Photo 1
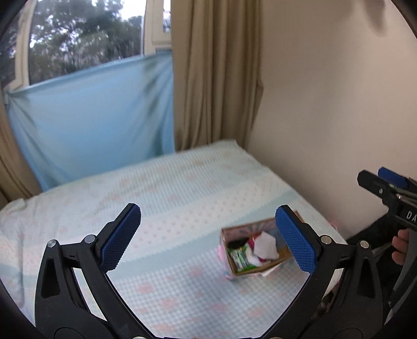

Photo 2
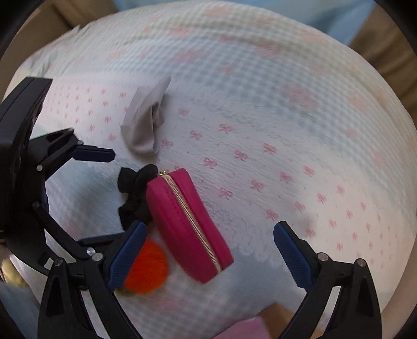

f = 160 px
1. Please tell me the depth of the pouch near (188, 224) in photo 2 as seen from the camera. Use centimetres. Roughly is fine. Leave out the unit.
11
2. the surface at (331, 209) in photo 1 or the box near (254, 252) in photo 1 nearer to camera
box near (254, 252) in photo 1
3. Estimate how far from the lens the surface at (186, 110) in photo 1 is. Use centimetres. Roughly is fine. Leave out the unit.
83
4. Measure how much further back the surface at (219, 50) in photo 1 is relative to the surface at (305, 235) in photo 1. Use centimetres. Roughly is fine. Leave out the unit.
58
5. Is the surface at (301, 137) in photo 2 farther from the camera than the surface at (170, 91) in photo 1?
Nope
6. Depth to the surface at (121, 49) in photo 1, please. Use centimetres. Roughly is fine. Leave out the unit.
65
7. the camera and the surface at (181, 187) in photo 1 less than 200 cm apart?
Yep
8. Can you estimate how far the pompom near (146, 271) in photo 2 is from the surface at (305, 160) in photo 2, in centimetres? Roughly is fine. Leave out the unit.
22
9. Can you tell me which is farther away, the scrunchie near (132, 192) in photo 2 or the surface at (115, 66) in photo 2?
surface at (115, 66) in photo 2
